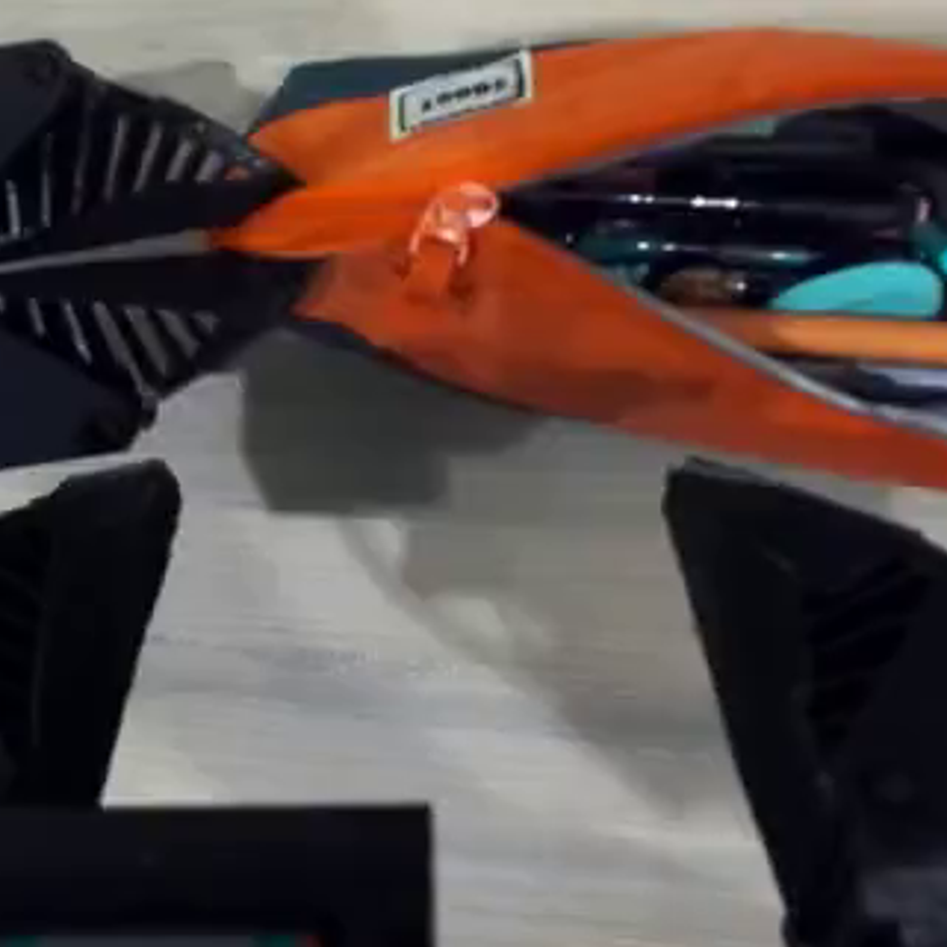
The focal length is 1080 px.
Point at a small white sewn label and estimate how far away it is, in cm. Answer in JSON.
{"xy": [476, 89], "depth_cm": 26.7}
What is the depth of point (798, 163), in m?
0.271
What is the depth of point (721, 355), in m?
0.228
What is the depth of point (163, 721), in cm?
35.9
